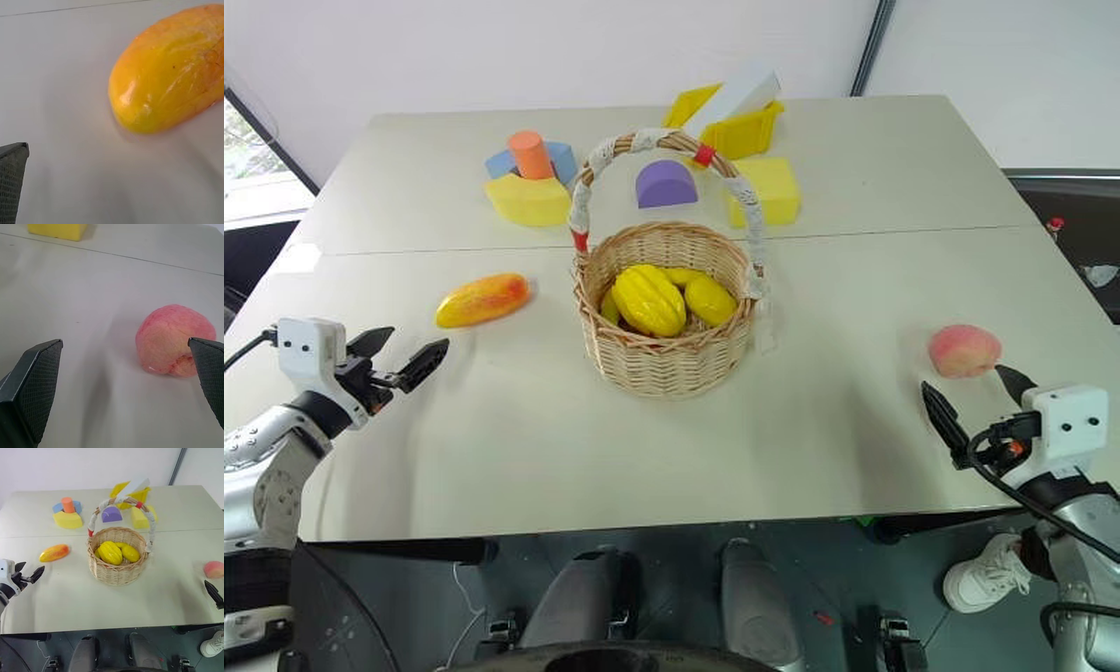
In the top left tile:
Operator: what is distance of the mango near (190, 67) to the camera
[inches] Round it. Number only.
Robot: 5
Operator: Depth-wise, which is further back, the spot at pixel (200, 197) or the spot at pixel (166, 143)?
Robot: spot at pixel (166, 143)
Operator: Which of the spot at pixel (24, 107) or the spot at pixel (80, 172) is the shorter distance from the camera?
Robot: spot at pixel (80, 172)
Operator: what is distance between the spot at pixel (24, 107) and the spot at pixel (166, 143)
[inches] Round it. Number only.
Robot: 3
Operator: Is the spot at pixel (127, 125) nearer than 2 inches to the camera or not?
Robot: no
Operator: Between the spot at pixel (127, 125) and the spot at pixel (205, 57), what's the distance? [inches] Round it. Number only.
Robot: 2
